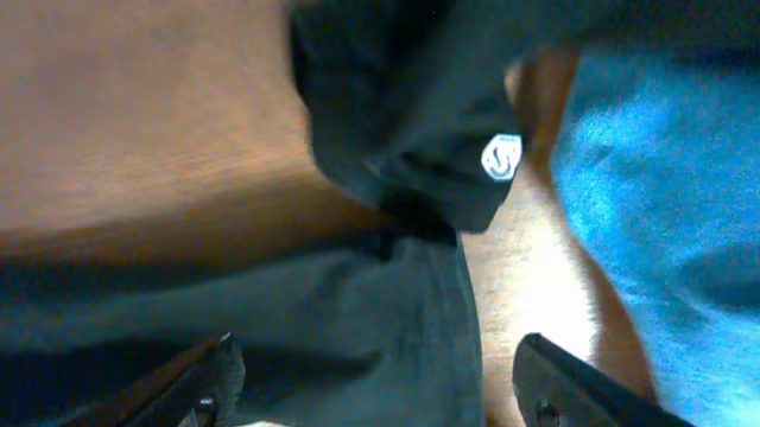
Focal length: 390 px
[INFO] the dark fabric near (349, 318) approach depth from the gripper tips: 0.084 m
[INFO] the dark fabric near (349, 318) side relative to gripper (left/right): Left
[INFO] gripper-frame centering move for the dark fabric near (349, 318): Left: 0.014 m / down: 0.059 m
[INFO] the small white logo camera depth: 0.159 m
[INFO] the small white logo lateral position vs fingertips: Right: 0.051 m
